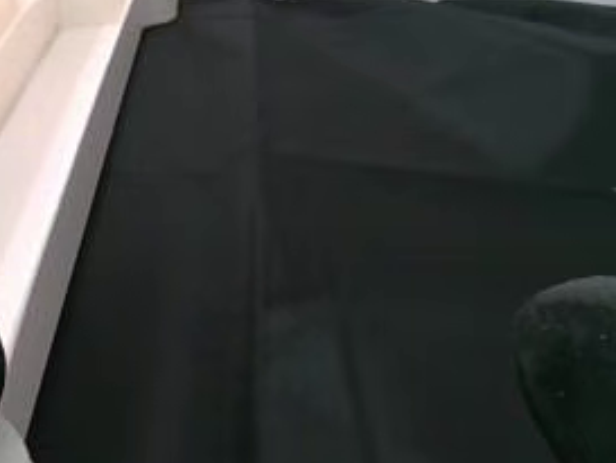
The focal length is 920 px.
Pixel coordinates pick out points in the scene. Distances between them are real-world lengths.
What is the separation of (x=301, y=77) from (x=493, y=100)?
0.098 metres

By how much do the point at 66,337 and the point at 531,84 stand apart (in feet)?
1.040

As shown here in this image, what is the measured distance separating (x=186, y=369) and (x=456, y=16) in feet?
1.278

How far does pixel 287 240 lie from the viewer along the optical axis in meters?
0.338

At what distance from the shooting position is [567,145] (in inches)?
17.41

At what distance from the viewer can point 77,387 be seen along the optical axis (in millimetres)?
245

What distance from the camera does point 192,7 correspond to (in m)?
0.592

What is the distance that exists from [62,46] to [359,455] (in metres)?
0.328

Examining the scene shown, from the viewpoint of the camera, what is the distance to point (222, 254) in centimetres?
32.4

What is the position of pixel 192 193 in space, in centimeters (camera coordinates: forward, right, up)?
(36.5, -4.7, 1.5)

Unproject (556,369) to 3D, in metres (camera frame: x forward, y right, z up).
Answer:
(0.095, 0.024, -0.014)

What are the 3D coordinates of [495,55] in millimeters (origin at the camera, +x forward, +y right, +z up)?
(534, 104, 99)

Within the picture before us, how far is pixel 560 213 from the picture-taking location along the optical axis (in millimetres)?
387

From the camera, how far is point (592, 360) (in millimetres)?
89

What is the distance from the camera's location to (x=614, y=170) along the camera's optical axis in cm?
42.8

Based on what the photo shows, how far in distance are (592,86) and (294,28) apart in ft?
0.570

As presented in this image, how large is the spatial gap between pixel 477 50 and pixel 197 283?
0.296 metres

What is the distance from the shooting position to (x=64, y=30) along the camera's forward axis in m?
0.504
